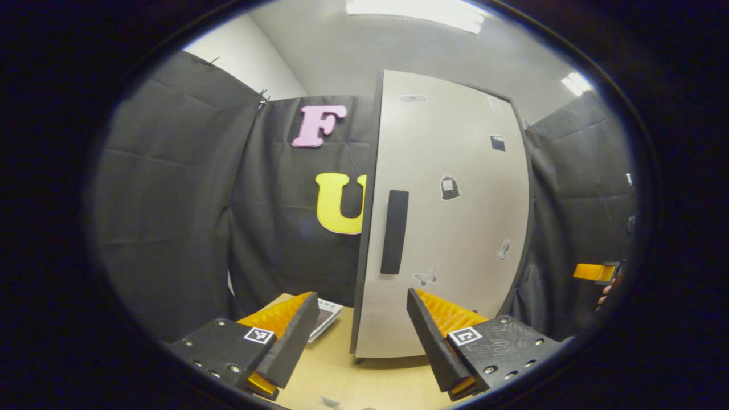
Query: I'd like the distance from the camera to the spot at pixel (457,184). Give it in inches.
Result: 13.1 in.
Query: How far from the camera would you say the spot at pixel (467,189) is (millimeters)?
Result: 330 mm.
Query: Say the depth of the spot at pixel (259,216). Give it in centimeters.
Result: 88.7 cm.
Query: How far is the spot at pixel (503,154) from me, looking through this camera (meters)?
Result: 0.332 m.
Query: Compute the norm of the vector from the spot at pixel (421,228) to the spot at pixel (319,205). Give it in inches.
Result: 25.8 in.
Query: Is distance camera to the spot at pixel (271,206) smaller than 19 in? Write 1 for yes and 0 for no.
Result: 0
